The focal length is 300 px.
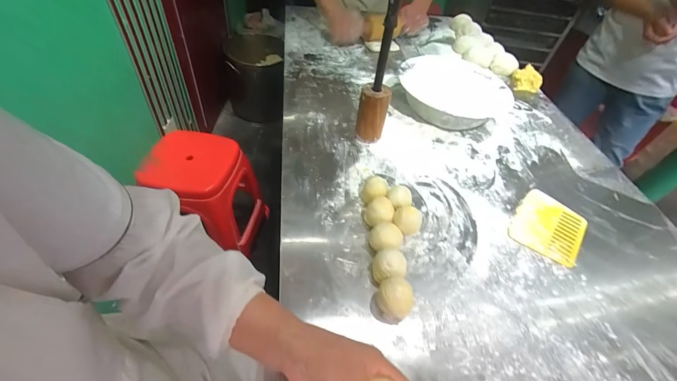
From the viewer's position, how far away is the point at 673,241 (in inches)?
23.16

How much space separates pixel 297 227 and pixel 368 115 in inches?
11.19

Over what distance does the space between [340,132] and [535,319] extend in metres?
0.514

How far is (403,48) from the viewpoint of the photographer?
1.052 m

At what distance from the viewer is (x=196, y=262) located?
32.2 centimetres

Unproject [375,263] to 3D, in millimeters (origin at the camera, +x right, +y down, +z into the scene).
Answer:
(56, 112, 460)

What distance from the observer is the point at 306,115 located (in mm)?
757

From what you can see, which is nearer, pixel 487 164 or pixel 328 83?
pixel 487 164

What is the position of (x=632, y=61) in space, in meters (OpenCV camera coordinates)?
(1.020, -0.447, 1.042)

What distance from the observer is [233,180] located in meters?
1.050

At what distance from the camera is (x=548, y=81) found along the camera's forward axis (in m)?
1.827

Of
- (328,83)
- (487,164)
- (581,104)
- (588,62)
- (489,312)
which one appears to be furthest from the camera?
(581,104)

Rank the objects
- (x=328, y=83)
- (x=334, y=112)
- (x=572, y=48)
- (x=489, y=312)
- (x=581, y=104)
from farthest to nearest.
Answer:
1. (x=572, y=48)
2. (x=581, y=104)
3. (x=328, y=83)
4. (x=334, y=112)
5. (x=489, y=312)

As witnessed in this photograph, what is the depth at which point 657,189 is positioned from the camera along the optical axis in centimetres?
168.7

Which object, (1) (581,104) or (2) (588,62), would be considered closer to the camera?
(2) (588,62)

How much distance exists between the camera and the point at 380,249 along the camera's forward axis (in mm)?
481

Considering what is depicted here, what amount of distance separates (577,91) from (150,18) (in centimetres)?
172.4

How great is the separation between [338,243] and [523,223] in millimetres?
363

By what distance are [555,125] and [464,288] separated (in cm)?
62.5

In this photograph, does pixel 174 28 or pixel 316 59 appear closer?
pixel 316 59

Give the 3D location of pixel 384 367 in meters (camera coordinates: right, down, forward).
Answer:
(0.047, 0.181, 0.308)

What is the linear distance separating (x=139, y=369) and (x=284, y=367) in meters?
0.169

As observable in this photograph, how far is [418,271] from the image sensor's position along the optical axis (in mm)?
490
